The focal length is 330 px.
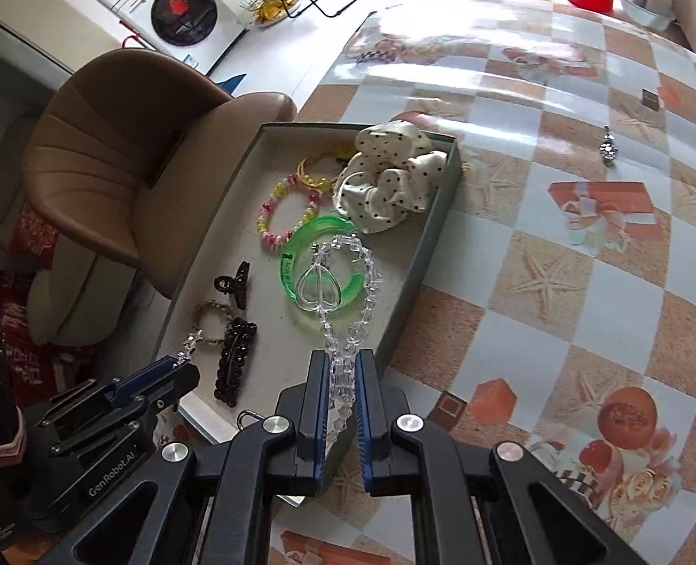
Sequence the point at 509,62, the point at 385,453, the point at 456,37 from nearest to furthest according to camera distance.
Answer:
the point at 385,453, the point at 509,62, the point at 456,37

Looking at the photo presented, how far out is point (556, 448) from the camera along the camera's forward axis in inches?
6.46

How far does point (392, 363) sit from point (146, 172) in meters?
0.870

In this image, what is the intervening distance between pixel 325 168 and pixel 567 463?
0.316 metres

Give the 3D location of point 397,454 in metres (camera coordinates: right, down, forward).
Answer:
(0.012, 0.041, 0.070)

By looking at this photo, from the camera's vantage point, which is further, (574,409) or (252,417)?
(252,417)

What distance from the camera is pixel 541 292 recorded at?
199mm

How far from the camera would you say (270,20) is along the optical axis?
5.568 ft

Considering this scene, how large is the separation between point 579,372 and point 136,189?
39.36 inches

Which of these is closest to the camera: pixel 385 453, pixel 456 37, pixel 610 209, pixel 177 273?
pixel 385 453

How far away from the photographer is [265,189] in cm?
32.6

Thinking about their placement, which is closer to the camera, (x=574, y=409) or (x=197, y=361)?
(x=574, y=409)

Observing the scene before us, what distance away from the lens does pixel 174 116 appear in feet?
2.340

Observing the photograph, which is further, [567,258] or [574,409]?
[567,258]

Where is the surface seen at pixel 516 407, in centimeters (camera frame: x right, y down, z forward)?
(11.1, 8.2, 18.5)

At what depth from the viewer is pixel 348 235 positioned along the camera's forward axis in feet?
0.851

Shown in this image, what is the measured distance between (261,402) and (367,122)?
28.4 centimetres

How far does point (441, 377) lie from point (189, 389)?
0.169m

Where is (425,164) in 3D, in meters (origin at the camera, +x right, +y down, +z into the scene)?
(0.053, -0.080, 0.210)

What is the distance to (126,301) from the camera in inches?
52.96

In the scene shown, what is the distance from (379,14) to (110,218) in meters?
0.755

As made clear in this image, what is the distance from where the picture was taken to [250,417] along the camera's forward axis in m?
0.259

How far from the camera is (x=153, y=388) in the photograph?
0.169m
